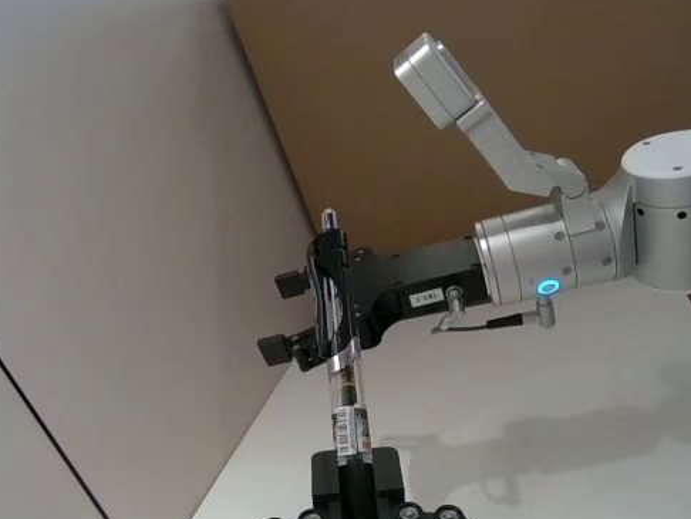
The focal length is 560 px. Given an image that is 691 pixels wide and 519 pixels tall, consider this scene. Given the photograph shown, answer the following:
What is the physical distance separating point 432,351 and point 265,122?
1.458ft

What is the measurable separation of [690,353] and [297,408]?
0.426 m

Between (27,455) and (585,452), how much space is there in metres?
0.447

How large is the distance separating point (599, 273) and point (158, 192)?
1.521 feet

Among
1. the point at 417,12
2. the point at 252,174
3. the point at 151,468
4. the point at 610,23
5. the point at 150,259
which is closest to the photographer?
the point at 151,468

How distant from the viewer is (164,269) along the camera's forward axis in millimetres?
602

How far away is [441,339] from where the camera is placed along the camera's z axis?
733mm

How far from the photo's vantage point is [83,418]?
46.7 centimetres

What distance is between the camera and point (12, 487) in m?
0.398

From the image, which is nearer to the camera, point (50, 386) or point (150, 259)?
point (50, 386)

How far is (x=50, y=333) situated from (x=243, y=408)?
0.275m

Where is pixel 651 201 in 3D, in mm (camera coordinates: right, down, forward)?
(176, -33, 326)

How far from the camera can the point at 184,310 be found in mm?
616

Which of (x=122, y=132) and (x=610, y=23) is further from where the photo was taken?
(x=610, y=23)

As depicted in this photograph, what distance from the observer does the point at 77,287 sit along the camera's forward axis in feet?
1.627

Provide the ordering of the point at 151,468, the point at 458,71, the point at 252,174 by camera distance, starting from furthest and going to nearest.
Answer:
the point at 252,174
the point at 151,468
the point at 458,71

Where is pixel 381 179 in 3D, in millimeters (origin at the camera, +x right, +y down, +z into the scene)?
(53, -116, 826)

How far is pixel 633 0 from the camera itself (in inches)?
25.39

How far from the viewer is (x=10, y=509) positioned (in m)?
0.393

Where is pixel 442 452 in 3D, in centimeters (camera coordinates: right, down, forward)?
(9.2, 18.3, 52.5)

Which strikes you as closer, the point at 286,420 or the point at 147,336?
the point at 147,336

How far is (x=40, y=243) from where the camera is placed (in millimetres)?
472

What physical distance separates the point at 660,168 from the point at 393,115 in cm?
49.4
